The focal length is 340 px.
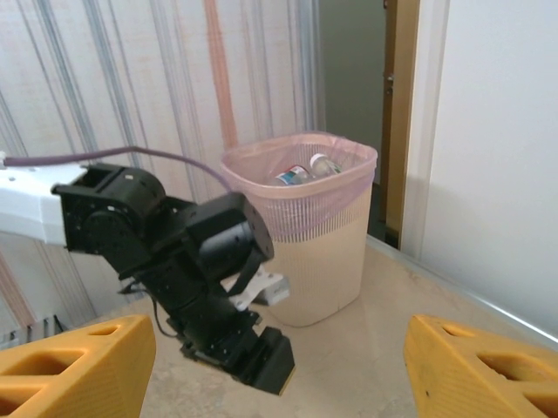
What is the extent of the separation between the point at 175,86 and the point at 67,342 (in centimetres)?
73.5

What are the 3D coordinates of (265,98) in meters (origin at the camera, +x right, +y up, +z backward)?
(-0.028, 0.267, -0.846)

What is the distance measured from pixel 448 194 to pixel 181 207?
63.1 centimetres

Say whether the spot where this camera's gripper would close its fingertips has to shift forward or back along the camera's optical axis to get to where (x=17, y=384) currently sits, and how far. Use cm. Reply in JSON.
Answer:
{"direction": "back", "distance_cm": 3.5}

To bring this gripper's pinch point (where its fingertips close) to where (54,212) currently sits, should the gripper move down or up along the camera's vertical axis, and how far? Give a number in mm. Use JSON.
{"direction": "up", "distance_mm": 30}

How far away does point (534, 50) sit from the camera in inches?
21.12

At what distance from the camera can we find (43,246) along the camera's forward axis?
0.692 meters

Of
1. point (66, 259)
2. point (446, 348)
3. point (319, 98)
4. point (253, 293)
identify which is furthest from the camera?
point (319, 98)

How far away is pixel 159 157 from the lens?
2.494 feet

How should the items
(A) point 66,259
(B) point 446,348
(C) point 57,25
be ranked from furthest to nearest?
1. (A) point 66,259
2. (C) point 57,25
3. (B) point 446,348

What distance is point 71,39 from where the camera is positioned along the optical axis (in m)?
0.608

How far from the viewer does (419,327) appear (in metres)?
0.085

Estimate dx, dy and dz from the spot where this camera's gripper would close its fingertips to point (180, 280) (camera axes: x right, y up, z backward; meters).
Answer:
(-0.086, -0.032, -0.212)

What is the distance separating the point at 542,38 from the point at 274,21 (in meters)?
0.524

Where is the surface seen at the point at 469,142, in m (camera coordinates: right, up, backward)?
(0.382, 0.128, -0.676)

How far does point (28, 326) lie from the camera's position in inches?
28.46

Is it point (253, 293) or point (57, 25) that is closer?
point (253, 293)

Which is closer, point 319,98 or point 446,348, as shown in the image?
point 446,348

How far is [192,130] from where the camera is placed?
778 mm

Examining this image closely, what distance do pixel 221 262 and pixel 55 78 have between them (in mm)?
552

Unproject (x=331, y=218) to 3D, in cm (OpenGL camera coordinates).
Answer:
(8.8, -1.8, -55.0)

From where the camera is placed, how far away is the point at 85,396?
0.063 meters

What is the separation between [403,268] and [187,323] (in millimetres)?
584

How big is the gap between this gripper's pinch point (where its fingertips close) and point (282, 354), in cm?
27.9

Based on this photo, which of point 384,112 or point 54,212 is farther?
point 384,112

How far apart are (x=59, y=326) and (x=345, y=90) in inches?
97.21

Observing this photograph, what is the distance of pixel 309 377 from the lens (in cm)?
55.3
